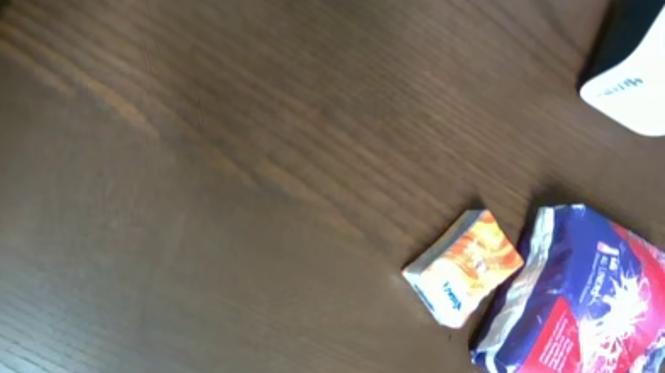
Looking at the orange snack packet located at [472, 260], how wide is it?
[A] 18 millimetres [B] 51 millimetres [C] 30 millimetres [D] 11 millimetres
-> B
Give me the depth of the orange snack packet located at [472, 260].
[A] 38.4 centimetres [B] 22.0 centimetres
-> A
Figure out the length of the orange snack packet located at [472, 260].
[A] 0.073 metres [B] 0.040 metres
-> A
